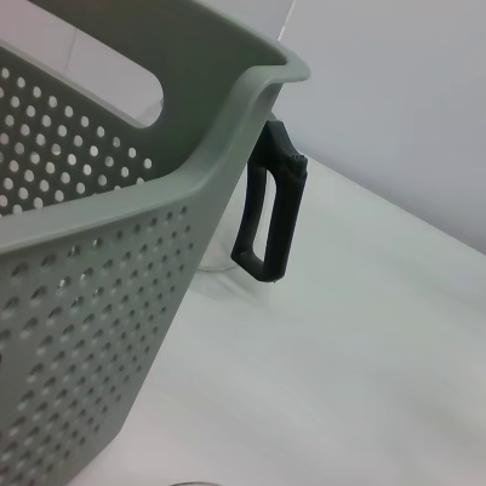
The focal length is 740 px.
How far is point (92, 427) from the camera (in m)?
0.288
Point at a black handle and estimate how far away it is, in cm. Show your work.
Pixel: (274, 156)
Endpoints: (253, 276), (286, 130)
Span in the image = √((286 − 253)² + (276 − 130)²) = 150 px
Real span ≈ 10.2 cm
Distance = focal length × real span / span in the image = 740 × 10.2 / 150 = 50.3 cm
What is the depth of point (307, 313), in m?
0.546
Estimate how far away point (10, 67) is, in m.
0.361
